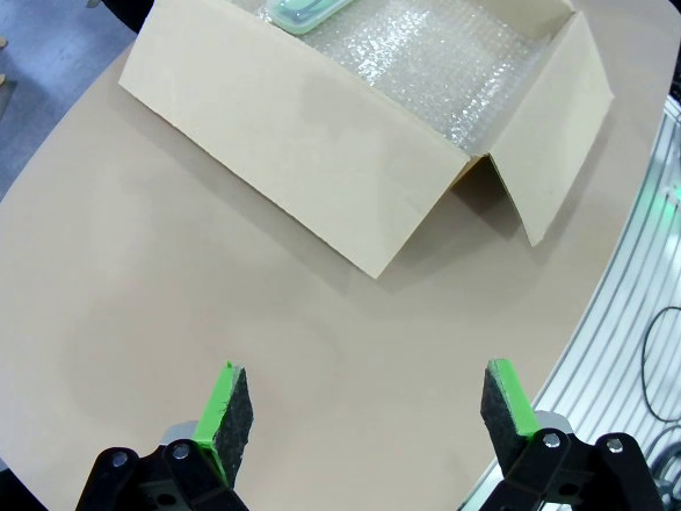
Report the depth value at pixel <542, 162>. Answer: roughly 342 millimetres
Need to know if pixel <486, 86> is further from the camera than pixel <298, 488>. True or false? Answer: true
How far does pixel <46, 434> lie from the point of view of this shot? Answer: roughly 335 millimetres
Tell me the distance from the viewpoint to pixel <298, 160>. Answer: roughly 347 millimetres
